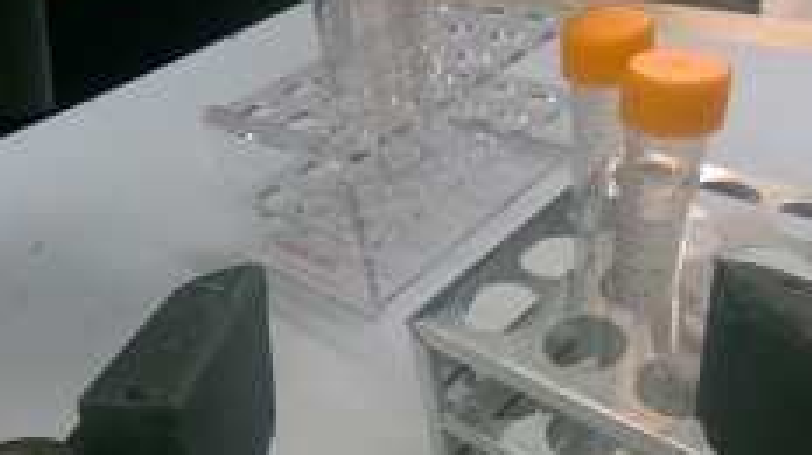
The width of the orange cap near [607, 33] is 19 millimeters.
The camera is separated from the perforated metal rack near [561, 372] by 167 millimeters.
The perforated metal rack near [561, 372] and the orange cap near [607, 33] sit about 75 millimeters from each other.
